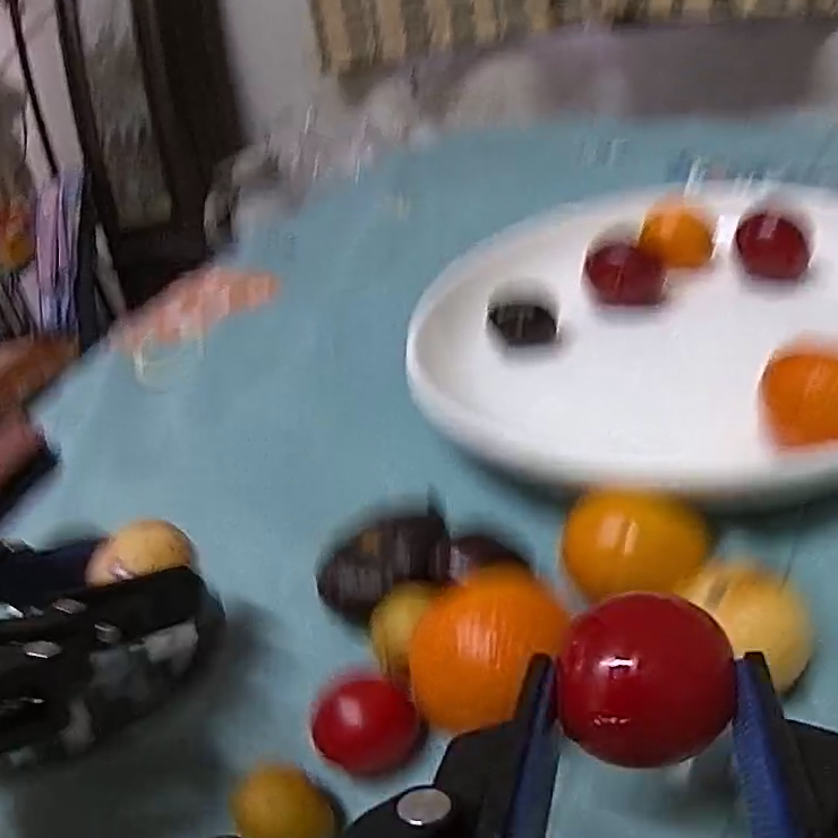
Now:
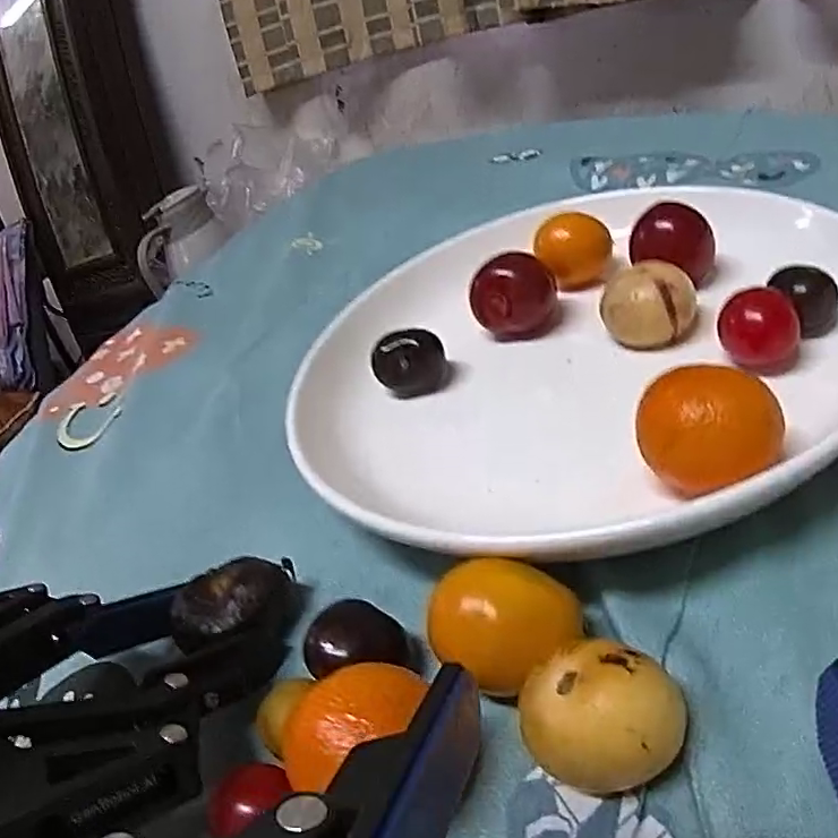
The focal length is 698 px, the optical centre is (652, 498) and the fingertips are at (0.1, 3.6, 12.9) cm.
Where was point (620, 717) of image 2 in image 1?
[767, 629]
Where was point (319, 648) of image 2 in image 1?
[449, 566]
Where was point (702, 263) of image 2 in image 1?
[804, 259]
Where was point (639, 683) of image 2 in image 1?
[785, 601]
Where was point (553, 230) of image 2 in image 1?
[660, 215]
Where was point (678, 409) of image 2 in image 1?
[805, 376]
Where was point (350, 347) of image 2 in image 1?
[466, 295]
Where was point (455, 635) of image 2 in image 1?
[592, 558]
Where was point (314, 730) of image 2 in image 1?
[451, 640]
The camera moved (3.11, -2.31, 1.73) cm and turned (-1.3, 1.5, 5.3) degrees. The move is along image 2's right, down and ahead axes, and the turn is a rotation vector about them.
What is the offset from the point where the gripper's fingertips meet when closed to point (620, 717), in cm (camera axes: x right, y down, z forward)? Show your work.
Same point in image 1: (767, 629)
Lens distortion: small
Without the rotation = (767, 629) rotated by (1.3, -1.5, -5.3) degrees = (759, 602)
Parallax in x = 759 - 620 = 139 px
Pixels from centre = 759 - 652 = 107 px
Depth = (focal length · move right - pixels from centre · move ahead) / parallax = (698 · 3.11 - 107 · 1.73) / 139 = (2170.78 - 185.11) / 139 = 1985.67 / 139 = 14.3 cm
Right of the camera ≈ -0.7 cm
Down from the camera ≈ 4.6 cm
Offset = (right, down, depth) - fingertips = (-0.7, 4.6, 14.3) - (0.1, 3.6, 12.9) = (-0.8, 1.0, 1.4) cm
Between the fingers? maybe
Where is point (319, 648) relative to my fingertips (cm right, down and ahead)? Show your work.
Same point in image 1: (449, 566)
Lens distortion: too large to triangulate
Estimated depth ≈ 17.8 cm
Right of the camera ≈ -9.4 cm
Down from the camera ≈ 4.2 cm
Offset = (right, down, depth) - fingertips = (-9.4, 4.2, 17.8) - (0.1, 3.6, 12.9) = (-9.5, 0.6, 4.9) cm
Between the fingers? no
